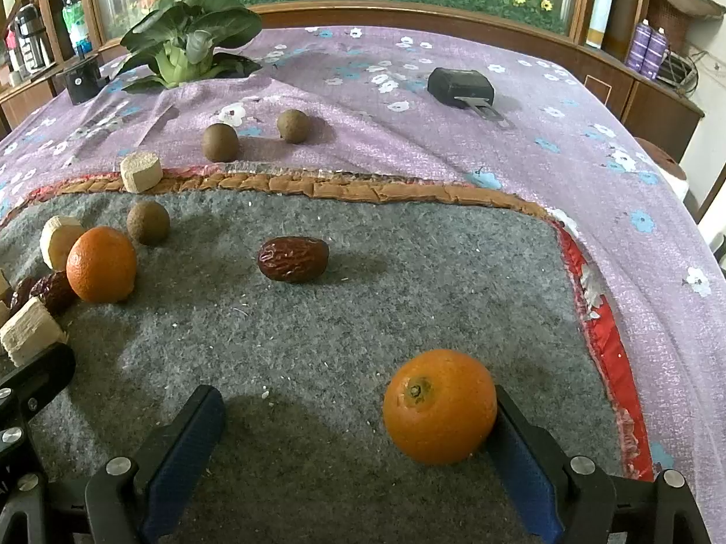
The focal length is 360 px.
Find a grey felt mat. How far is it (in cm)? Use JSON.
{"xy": [341, 303], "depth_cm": 14.1}
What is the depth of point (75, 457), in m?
0.097
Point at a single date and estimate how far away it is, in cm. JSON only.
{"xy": [293, 259], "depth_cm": 13.7}
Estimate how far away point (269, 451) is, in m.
0.107
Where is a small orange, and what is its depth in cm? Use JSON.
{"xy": [438, 405], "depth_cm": 8.7}
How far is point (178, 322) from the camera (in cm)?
13.5
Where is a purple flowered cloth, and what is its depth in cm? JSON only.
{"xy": [458, 146], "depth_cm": 22.3}
